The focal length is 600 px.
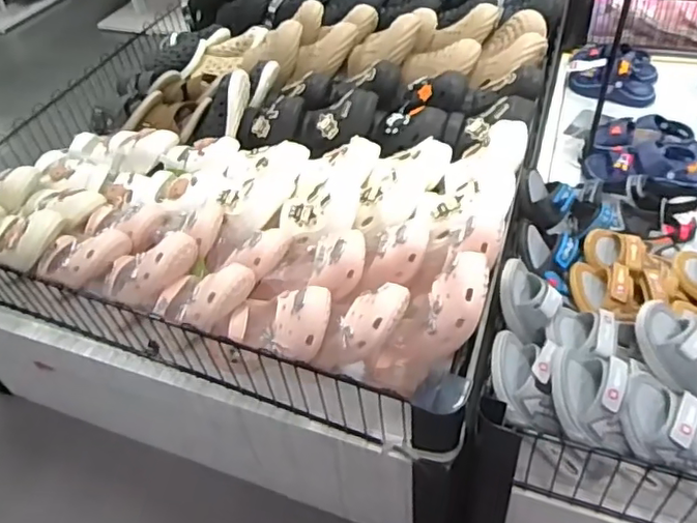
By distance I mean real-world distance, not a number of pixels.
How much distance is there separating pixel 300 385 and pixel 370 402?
3.68 inches

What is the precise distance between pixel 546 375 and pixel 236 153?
65.6 cm

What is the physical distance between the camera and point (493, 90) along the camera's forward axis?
1085mm

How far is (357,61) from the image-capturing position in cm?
124.9

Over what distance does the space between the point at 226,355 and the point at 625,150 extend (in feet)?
2.728

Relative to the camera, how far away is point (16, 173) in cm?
107.5

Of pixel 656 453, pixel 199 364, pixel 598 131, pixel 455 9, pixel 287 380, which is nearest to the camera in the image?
pixel 656 453

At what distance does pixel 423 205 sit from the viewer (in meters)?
0.933

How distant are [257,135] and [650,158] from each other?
0.735 meters

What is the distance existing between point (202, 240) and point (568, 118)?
84.1cm

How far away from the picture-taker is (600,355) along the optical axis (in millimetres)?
740

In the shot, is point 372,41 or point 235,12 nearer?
point 372,41

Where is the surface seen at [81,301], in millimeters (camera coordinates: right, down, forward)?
(-426, 62, 954)

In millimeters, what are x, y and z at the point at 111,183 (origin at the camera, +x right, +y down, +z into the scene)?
(-449, -148, 1111)

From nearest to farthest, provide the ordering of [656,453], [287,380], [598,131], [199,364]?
[656,453], [287,380], [199,364], [598,131]

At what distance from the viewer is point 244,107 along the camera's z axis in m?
1.152

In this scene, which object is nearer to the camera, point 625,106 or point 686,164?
point 686,164

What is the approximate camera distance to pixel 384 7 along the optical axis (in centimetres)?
142.1

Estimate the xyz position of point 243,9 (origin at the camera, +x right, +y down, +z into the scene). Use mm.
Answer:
(-282, -675, 1538)

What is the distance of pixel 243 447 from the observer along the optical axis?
98.7 cm

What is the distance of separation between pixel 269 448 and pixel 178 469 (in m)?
0.482

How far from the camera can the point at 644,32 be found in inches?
56.26

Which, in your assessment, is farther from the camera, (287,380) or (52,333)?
(52,333)
